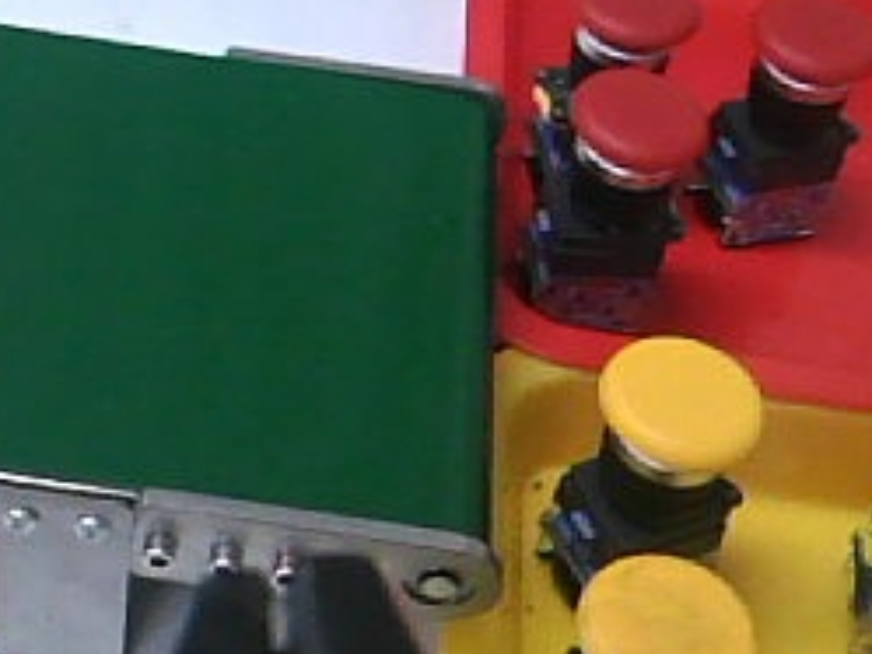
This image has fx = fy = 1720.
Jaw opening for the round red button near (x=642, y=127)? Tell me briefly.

The span of the round red button near (x=642, y=127) from edge to edge is 3.6 cm.

